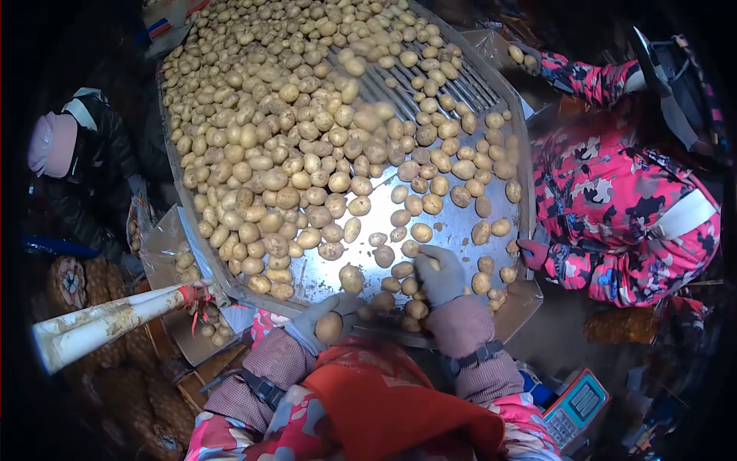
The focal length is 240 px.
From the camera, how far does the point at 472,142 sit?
602 mm

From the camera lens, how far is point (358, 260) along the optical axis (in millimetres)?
539

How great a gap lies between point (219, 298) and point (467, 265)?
60.1 cm

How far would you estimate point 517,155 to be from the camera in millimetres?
568

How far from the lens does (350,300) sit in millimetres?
495

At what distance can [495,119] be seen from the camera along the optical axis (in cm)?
57.4

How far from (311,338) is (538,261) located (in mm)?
533

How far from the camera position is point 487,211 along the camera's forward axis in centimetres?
56.4

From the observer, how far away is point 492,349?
1.140 ft

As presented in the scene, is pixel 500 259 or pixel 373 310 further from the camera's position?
pixel 500 259

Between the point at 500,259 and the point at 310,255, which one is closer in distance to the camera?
the point at 310,255

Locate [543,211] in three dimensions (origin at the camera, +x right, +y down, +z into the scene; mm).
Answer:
(459, -57, 570)

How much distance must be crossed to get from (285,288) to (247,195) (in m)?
0.227

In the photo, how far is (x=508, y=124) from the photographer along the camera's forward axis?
624 millimetres

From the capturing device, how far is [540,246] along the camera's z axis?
18.93 inches

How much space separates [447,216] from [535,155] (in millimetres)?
386

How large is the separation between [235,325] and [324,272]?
27.7cm

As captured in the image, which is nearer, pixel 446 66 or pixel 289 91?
pixel 289 91

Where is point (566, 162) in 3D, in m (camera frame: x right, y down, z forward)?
(0.447, -0.166, 0.433)

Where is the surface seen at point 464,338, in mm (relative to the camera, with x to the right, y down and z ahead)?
(134, 179, 350)

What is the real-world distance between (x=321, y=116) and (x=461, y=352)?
0.555m
